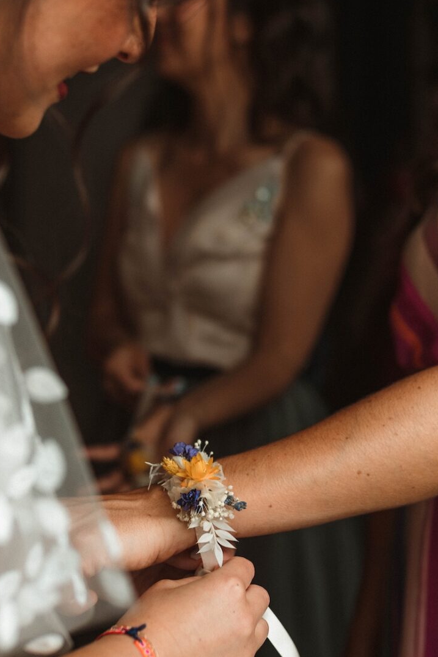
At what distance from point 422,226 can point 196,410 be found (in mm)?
786

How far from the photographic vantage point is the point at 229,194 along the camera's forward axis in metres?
2.25

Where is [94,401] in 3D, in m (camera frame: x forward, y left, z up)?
(3.05, 0.35, -0.21)

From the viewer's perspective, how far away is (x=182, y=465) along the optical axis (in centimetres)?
97

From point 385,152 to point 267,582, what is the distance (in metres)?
1.78

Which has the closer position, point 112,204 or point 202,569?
point 202,569

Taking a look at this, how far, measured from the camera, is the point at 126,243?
96.0 inches

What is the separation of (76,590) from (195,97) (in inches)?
67.6

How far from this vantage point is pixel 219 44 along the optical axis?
236cm

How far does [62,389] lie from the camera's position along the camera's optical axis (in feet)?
2.91

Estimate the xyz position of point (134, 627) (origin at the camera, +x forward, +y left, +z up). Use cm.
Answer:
(80, 6, -22)

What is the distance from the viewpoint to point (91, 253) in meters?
3.07

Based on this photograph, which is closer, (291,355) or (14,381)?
(14,381)

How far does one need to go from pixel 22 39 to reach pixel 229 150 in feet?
5.08

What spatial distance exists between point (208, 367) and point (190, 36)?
28.7 inches

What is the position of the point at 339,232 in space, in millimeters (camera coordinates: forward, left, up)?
(2195, -248, 197)

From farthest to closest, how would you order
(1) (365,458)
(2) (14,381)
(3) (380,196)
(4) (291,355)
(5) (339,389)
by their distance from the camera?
(3) (380,196)
(5) (339,389)
(4) (291,355)
(1) (365,458)
(2) (14,381)

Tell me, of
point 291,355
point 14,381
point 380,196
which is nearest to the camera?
point 14,381

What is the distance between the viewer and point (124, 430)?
2384mm

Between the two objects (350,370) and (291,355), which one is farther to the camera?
(350,370)

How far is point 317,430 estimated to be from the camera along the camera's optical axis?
102cm

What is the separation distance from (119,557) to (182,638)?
0.43 feet

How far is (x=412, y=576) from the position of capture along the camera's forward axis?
1.38m
